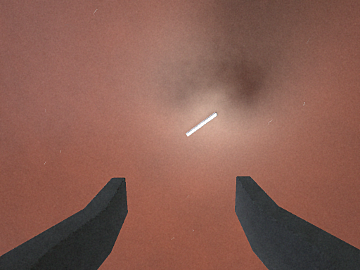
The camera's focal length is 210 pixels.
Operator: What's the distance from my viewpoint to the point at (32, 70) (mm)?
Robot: 234 mm
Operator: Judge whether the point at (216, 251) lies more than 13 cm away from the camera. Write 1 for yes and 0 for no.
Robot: 1
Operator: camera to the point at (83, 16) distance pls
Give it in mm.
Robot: 204 mm
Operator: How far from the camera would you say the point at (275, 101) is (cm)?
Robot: 20.0 cm
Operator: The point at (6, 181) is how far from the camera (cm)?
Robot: 30.6 cm
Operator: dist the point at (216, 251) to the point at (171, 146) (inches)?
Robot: 6.4 in
